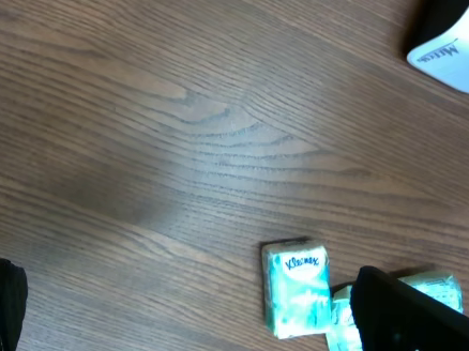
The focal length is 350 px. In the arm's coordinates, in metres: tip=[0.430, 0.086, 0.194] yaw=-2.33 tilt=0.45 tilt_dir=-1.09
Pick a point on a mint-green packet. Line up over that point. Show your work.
Mint-green packet: at (294, 259)
Spot straight below the gripper: (147, 191)
Offset right in the image ≈ 0.120 m
Offset up in the image ≈ -0.053 m
Image right, in the arm's axes = (cos(yaw), sin(yaw)) = (cos(-2.33), sin(-2.33)) = (-0.688, -0.725)
Image up, in the arm's axes = (-sin(yaw), cos(yaw)) = (0.725, -0.688)
Move = offset right × image right + offset up × image up = 0.120 × (-0.688, -0.725) + (-0.053) × (0.725, -0.688) = (-0.121, -0.051) m
New position = tip + move = (0.430, 0.086) + (-0.121, -0.051) = (0.309, 0.035) m
Length of the move = √((-0.121)² + (-0.051)²) = 0.131 m
Lined up already (within 0.02 m)? 0.131 ≥ 0.02, so no
